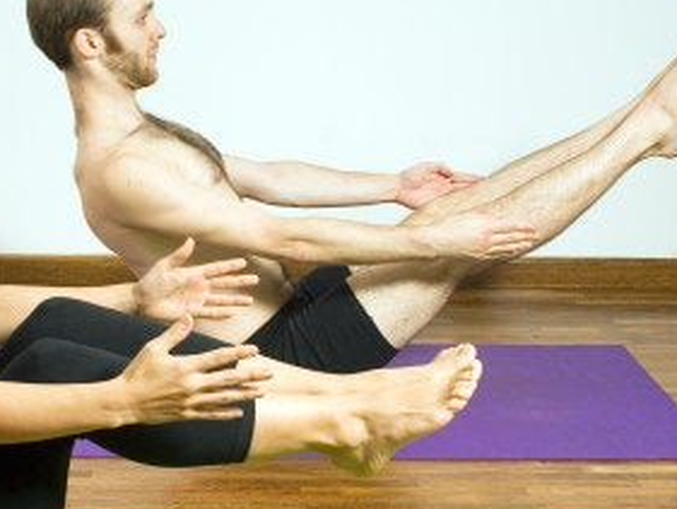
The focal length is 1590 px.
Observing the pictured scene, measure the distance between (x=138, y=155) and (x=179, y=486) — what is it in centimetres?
62

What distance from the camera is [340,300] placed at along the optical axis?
9.47 feet

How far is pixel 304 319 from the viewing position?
2.87m

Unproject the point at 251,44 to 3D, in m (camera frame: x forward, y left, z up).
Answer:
(4.23, 0.23, 0.56)

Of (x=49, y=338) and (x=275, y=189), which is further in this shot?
(x=275, y=189)

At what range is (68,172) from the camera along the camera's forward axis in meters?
4.28

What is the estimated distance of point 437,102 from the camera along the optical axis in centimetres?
430

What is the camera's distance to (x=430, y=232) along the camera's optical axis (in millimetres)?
2852

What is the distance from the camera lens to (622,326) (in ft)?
13.4

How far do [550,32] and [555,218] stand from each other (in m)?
1.44

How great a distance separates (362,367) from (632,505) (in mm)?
538

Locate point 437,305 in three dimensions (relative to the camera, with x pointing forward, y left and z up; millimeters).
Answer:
(2933, -180, -93)

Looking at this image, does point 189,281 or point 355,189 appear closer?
point 189,281

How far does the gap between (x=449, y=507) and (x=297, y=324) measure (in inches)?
16.7

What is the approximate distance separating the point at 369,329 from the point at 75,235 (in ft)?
5.45

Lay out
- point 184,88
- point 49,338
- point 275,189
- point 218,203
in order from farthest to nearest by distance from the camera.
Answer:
point 184,88, point 275,189, point 218,203, point 49,338

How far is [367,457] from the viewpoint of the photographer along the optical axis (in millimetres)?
2211

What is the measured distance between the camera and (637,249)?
4.42 metres

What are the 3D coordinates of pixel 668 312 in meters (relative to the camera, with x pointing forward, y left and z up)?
(4.22, -0.86, -0.15)

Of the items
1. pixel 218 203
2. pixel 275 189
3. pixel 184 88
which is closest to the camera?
pixel 218 203

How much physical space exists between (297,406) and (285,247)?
802 mm

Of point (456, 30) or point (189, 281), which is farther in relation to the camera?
point (456, 30)

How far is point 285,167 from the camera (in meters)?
3.41
